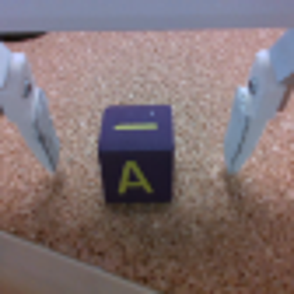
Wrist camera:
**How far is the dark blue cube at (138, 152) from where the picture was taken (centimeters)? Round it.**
The camera is separated from the dark blue cube at (138, 152) by 16 cm.

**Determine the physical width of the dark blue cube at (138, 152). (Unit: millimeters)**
The span of the dark blue cube at (138, 152) from edge to edge is 32 mm.

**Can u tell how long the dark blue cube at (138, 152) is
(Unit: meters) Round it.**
Based on the photo, the length of the dark blue cube at (138, 152) is estimated at 0.05 m.

